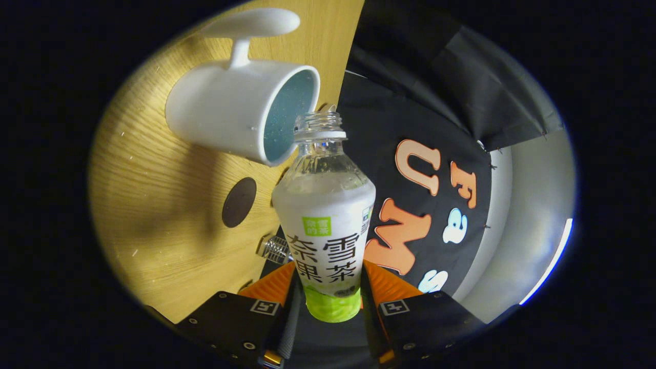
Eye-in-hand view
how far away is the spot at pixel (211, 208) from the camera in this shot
0.151 meters
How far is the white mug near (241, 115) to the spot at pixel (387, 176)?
0.739 meters
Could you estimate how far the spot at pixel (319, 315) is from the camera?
0.116 meters
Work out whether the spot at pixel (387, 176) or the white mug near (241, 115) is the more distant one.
the spot at pixel (387, 176)
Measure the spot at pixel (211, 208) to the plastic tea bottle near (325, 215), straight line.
0.151 meters
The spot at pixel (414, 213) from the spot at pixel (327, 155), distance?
0.752 meters
